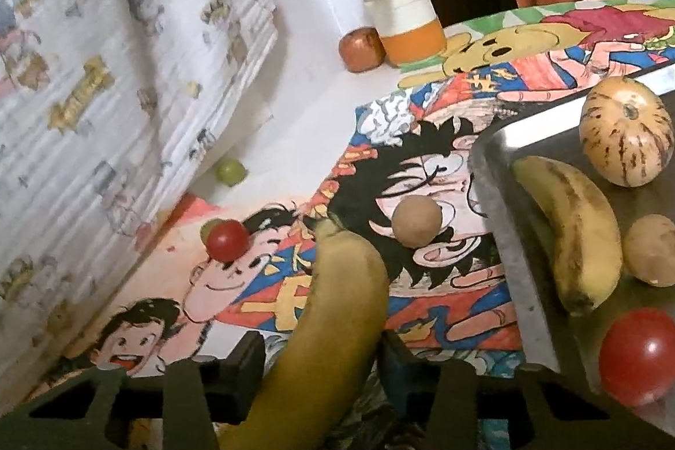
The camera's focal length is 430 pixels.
<question>Where the striped melon at (x=626, y=131) currently is, that's where the reddish-brown apple at (x=362, y=48) should go; what's the move in the camera's left/right, up/down and forward/back directions?</question>
<answer>Right 8.2 centimeters, down 20.1 centimeters, back 37.4 centimeters</answer>
<question>would the white quilted cloth at (x=27, y=71) travel farther from the camera or closer to it on its way to the red tomato at (x=640, y=356)?</question>
<answer>Closer</answer>
<question>Tell me whether the brown round fruit at (x=417, y=218) needs to go down or up in the image to reach the white quilted cloth at (x=27, y=71).</question>
<answer>Up</answer>
<question>Does the brown round fruit at (x=417, y=218) span more than 1 centimeter in width? Answer yes or no.</question>
<answer>Yes</answer>
<question>To place the brown round fruit at (x=417, y=218) at the red tomato at (x=640, y=356), would a person move it down or up in the picture?</question>
<answer>Down</answer>
<question>If the small brown fruit at (x=656, y=250) were picked up and set down at the reddish-brown apple, which way would it have moved across the image: left or right?</question>
<answer>Left</answer>
<question>The red tomato at (x=640, y=356) remains still. In the picture, must the small brown fruit at (x=656, y=250) travel down or up to get to it?</question>
<answer>Down</answer>
